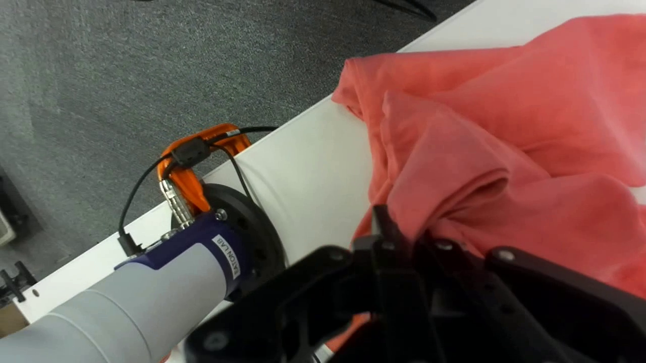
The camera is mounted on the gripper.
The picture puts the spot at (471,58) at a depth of 0.25 meters.
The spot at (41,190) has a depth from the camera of 2.22 meters.
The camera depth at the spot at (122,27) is 1.46 meters.
